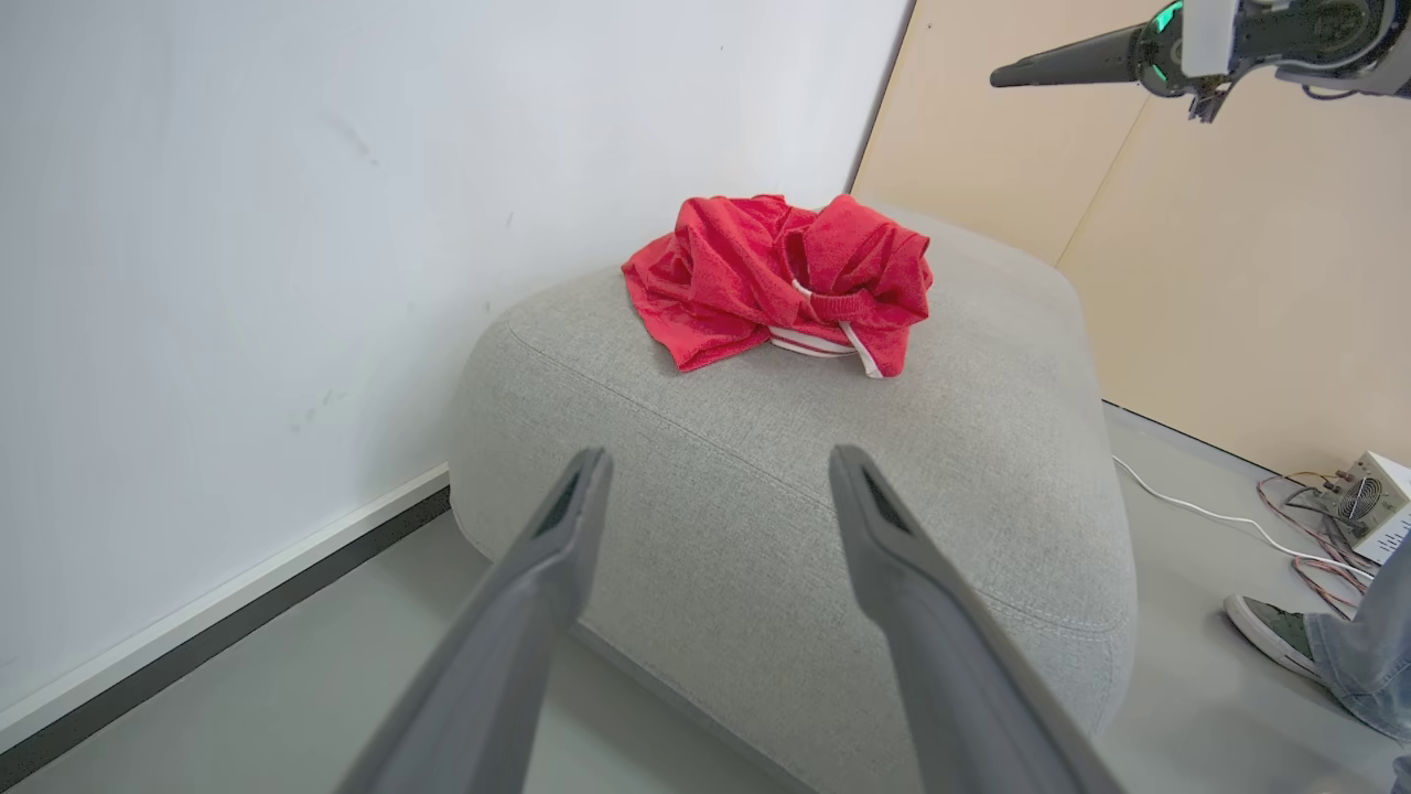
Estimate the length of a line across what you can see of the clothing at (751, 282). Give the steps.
True span ≈ 26.1 cm
Edge pixels: (625, 278), (929, 289)
Apparent span = √((929 - 625)² + (289 - 278)²) = 304 px
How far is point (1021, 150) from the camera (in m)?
1.238
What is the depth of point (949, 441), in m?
0.388
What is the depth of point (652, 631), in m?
0.424
